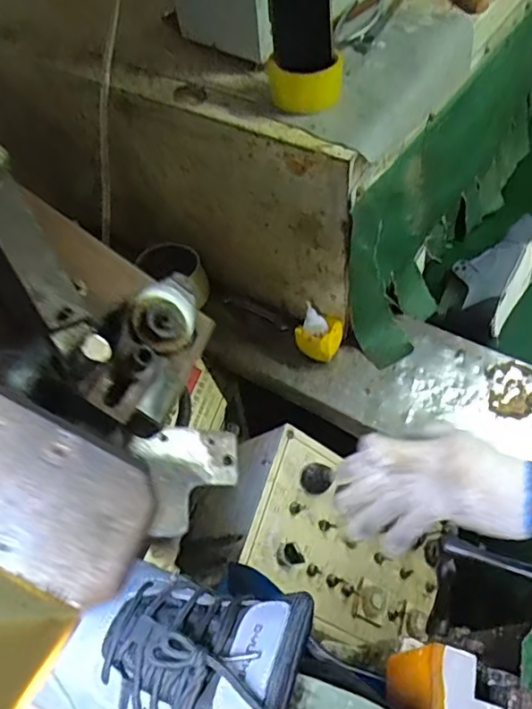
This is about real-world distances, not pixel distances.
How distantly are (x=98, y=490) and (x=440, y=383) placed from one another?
814 millimetres

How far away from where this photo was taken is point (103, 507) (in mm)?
166

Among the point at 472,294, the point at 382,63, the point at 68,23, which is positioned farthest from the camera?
the point at 68,23

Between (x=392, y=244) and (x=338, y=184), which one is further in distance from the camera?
(x=392, y=244)

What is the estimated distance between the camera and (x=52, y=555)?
15.5 cm

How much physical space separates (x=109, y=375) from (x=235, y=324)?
2.146 ft

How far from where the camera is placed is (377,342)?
37.61 inches

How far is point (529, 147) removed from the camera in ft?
4.174

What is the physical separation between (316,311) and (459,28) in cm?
48.3

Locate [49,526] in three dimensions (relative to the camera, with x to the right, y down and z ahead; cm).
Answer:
(-5.7, 4.6, 15.7)

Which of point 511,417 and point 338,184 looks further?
point 511,417

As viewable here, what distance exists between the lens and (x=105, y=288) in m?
0.420

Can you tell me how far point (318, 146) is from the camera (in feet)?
2.438

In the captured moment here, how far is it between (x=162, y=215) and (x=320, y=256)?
32.5 centimetres

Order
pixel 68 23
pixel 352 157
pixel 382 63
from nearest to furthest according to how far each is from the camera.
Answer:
pixel 352 157 < pixel 382 63 < pixel 68 23

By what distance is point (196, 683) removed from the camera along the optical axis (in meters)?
0.298

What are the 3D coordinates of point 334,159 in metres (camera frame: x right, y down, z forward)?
(0.086, -0.240, 0.728)

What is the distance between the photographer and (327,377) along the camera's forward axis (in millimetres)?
936

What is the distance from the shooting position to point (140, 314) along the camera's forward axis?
0.391 m

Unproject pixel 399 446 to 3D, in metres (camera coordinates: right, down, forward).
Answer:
(0.105, 0.072, 0.452)

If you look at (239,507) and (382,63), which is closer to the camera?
(239,507)

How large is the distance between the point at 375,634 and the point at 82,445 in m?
0.668

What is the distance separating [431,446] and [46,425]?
13.52 inches
